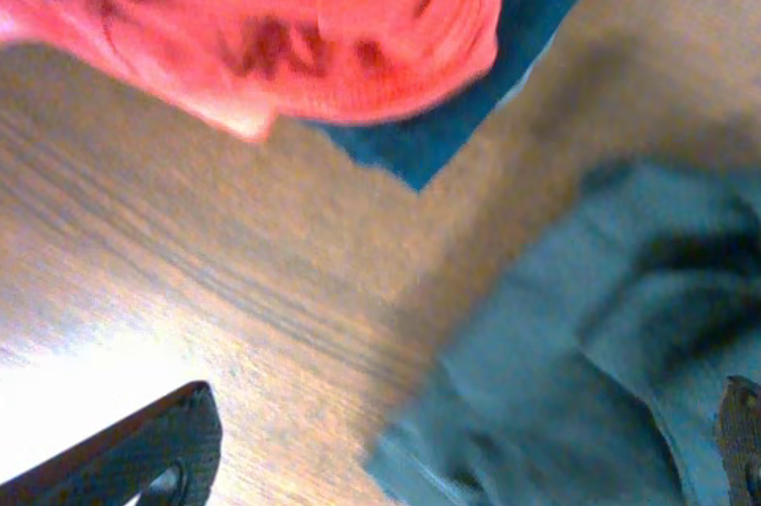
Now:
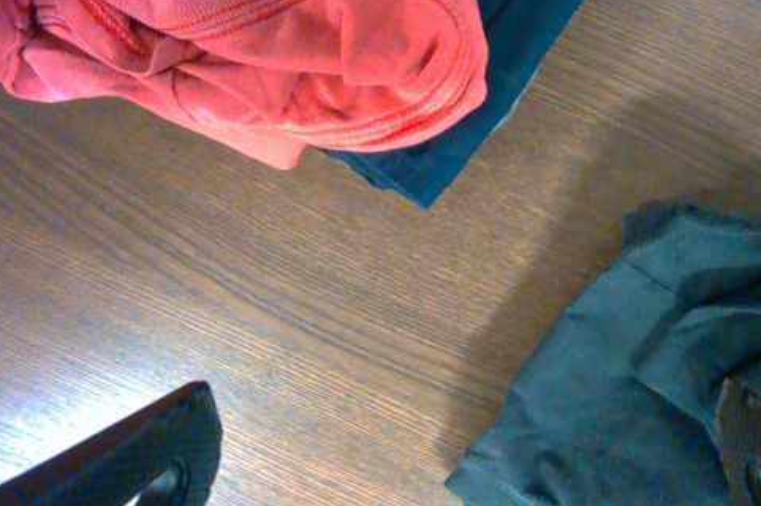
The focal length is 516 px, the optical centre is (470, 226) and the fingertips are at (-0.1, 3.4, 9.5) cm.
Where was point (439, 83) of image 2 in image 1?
[439, 34]
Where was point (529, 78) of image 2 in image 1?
[548, 37]
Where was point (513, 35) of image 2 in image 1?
out of view
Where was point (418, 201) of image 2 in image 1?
[409, 181]
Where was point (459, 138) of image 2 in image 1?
[460, 107]
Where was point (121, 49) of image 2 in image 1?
out of view
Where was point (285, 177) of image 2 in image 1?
[257, 149]
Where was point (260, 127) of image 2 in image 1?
[217, 84]
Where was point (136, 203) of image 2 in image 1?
[87, 172]
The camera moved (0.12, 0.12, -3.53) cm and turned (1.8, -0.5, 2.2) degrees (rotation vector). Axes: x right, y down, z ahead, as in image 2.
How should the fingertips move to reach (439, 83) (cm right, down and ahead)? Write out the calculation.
Match in image 1: (439, 34)
Lens distortion: small
With the camera's turn undone = (439, 34) rotated by (-1.8, 0.5, -2.2) degrees = (437, 54)
Disparity in y = 54 - 83 = -29 px
Pixels from centre = 54 - 226 = -172 px
Depth = (focal length · move down - pixels from centre · move ahead) / disparity = (516 · 0.12 - (-172) · (-3.53)) / (-29) = (61.92 - 607.16) / (-29) = -545.24 / (-29) = 18.8 cm
Right of the camera = (x - centre x) · depth / focal length = (439 - 470) · 18.8 / 516 = -1.1 cm
Down from the camera = (y - centre y) · depth / focal length = (83 - 226) · 18.8 / 516 = -5.2 cm
Offset = (right, down, depth) - fingertips = (-1.1, -5.2, 18.8) - (-0.1, 3.4, 9.5) = (-1.0, -8.6, 9.3) cm
Between the fingers? no
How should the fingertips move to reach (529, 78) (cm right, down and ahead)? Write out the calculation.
Match in image 1: (548, 37)
Lens distortion: small
With the camera's turn undone = (548, 37) rotated by (-1.8, 0.5, -2.2) degrees = (545, 52)
Disparity in y = 52 - 78 = -26 px
Pixels from centre = 52 - 226 = -174 px
Depth = (focal length · move down - pixels from centre · move ahead) / disparity = (516 · 0.12 - (-174) · (-3.53)) / (-26) = (61.92 - 614.22) / (-26) = -552.3 / (-26) = 21.2 cm
Right of the camera = (x - centre x) · depth / focal length = (529 - 470) · 21.2 / 516 = 2.4 cm
Down from the camera = (y - centre y) · depth / focal length = (78 - 226) · 21.2 / 516 = -6.1 cm
Offset = (right, down, depth) - fingertips = (2.4, -6.1, 21.2) - (-0.1, 3.4, 9.5) = (2.5, -9.5, 11.7) cm
Between the fingers? no
